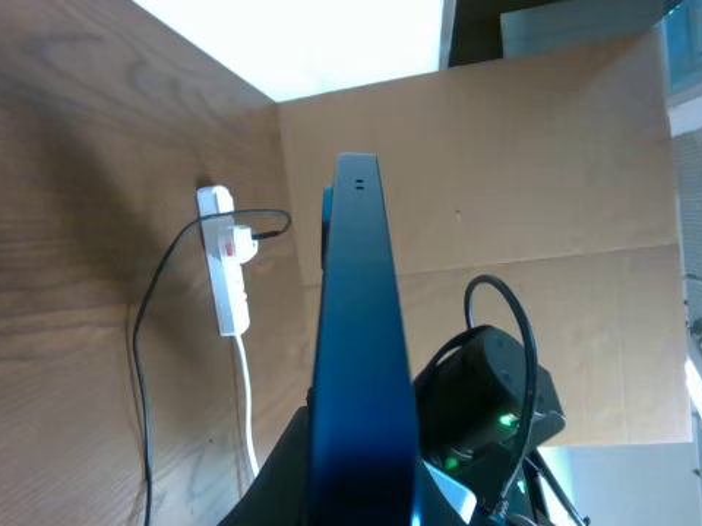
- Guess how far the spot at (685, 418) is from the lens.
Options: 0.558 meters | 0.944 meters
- 0.944 meters
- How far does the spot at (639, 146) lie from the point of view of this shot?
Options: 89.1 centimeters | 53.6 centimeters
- 89.1 centimeters
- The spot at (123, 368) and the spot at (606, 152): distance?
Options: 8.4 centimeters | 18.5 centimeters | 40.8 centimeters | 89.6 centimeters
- 89.6 centimeters
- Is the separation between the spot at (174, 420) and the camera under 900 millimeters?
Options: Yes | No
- Yes
